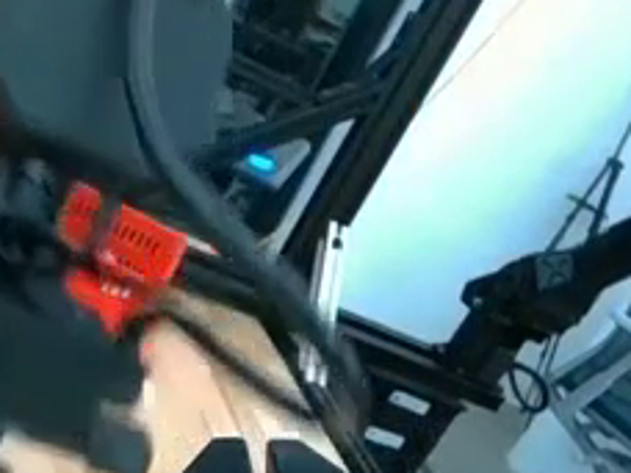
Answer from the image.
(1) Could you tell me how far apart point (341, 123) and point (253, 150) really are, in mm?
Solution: Somewhere around 89 millimeters.
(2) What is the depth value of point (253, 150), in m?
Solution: 0.820 meters from the camera.
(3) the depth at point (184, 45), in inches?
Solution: Estimated at 8.4 inches.
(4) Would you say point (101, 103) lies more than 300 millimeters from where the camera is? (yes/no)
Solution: No.
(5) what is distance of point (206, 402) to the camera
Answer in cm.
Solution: Around 61.4 centimeters.
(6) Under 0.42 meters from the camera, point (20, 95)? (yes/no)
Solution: Yes.
